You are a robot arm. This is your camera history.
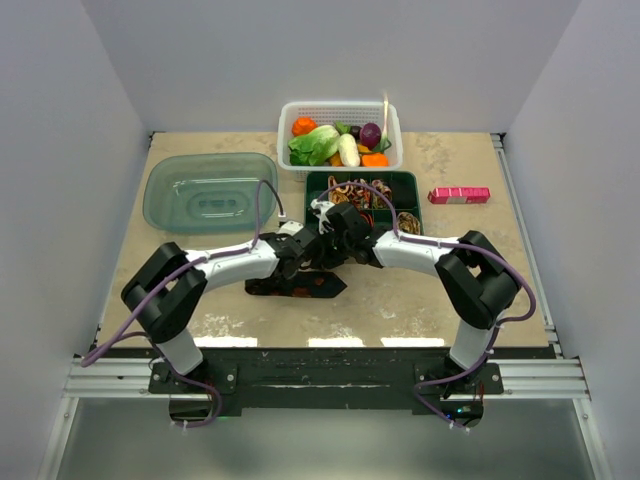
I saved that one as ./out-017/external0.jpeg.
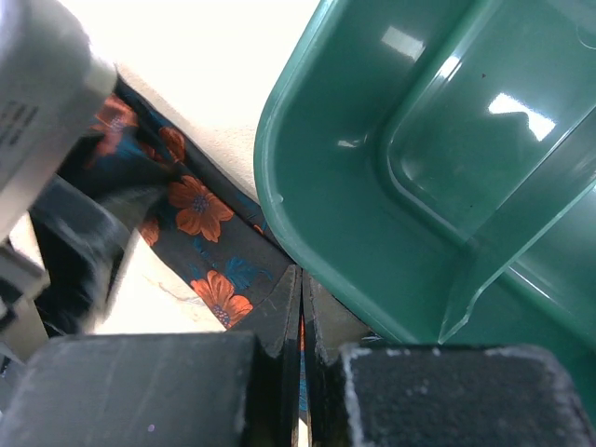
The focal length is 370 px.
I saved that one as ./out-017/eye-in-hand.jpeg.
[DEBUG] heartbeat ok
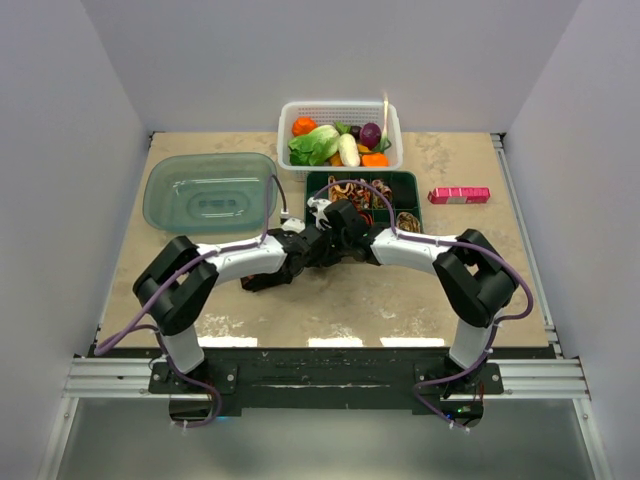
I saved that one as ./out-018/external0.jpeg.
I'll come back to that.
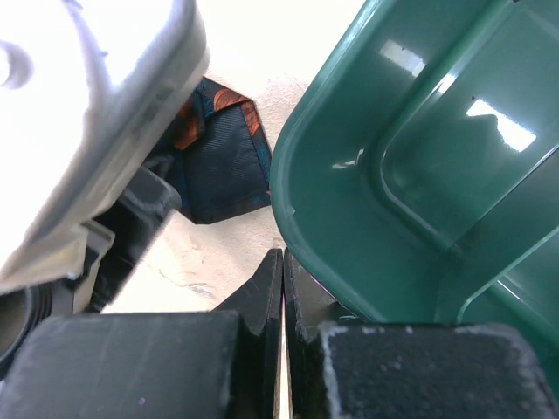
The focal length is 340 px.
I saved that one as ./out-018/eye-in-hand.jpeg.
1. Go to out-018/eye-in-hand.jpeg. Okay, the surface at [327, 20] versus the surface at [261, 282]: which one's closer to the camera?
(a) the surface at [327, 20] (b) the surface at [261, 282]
(b) the surface at [261, 282]
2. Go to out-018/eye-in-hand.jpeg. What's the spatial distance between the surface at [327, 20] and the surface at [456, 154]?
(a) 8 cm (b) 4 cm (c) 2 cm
(a) 8 cm
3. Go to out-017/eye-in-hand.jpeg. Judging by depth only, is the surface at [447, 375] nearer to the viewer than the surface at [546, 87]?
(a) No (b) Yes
(b) Yes
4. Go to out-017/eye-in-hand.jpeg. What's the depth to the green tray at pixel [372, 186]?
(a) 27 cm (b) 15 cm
(b) 15 cm
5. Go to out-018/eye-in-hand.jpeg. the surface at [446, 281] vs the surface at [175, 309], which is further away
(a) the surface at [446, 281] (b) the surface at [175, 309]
(b) the surface at [175, 309]
